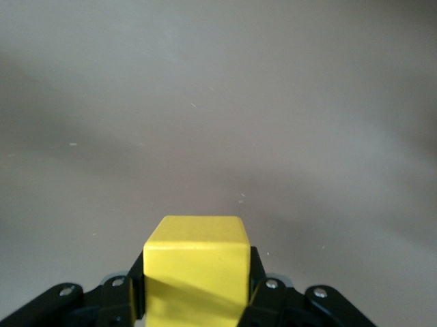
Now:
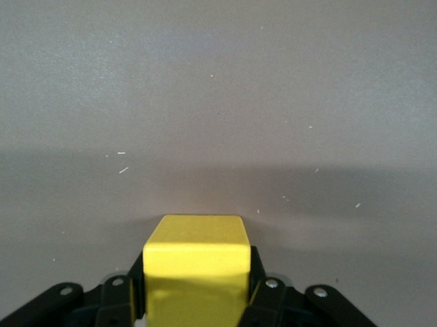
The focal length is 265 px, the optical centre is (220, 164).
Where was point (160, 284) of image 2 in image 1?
moved
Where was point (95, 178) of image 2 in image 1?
[229, 198]
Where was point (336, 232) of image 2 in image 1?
[314, 251]
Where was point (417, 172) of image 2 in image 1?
[354, 239]
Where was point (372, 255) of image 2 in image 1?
[324, 264]
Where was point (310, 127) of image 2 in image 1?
[320, 209]
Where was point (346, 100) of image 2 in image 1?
[338, 204]
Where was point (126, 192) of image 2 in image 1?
[239, 207]
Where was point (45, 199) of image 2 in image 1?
[205, 198]
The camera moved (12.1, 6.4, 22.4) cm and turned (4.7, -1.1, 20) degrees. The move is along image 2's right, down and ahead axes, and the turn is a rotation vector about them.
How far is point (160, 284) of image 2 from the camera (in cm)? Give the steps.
In image 1: it moved, so can't triangulate
Depth ~ 12.2 cm
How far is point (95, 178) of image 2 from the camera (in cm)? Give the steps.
In image 1: (229, 198)
Lens distortion: small
Without the rotation = (229, 198) rotated by (-4.7, 1.1, -20) degrees = (249, 214)
Shift in x = 249 - 95 = 154 px
Pixels from centre = 249 - 220 = 29 px
Depth = (focal length * move right - pixels from centre * move ahead) / shift = (265 * 12.1 - 29 * 22.4) / 154 = (3206.5 - 649.6) / 154 = 2556.9 / 154 = 16.6 cm
